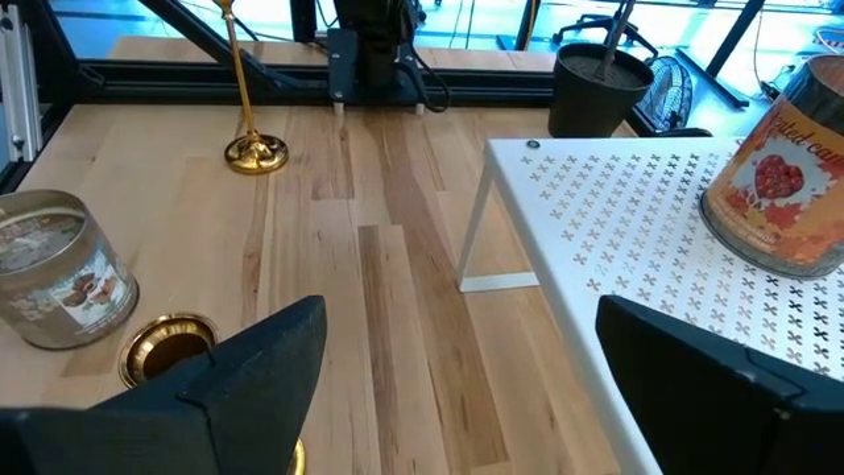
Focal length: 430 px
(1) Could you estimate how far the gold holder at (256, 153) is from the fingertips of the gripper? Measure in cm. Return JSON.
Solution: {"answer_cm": 41.9}
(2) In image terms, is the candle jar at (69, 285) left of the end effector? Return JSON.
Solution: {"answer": true}
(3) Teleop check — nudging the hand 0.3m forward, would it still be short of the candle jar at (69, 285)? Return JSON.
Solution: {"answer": false}
